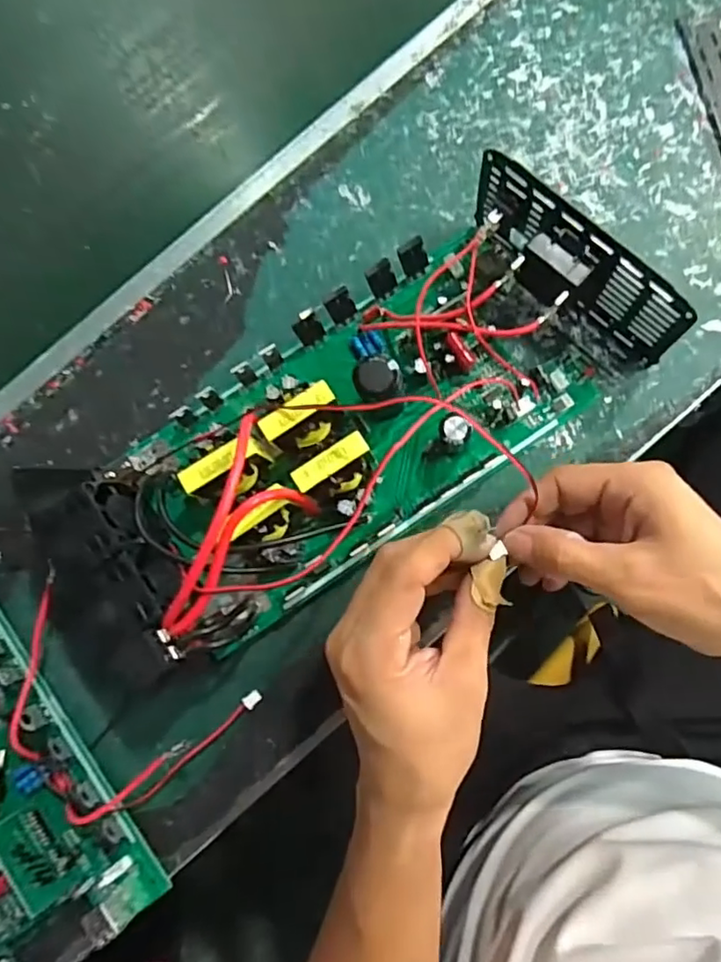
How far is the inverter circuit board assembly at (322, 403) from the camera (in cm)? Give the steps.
Opposite edges: (51, 626), (613, 238)
True size ≈ 35.7 cm
Size in the image = sqrt((613 - 51)^2 + (626 - 238)^2) = 683 px
Focal length ≈ 580 px
Depth = focal length * true size / size in the image = 580 * 35.7 / 683 = 30.3 cm
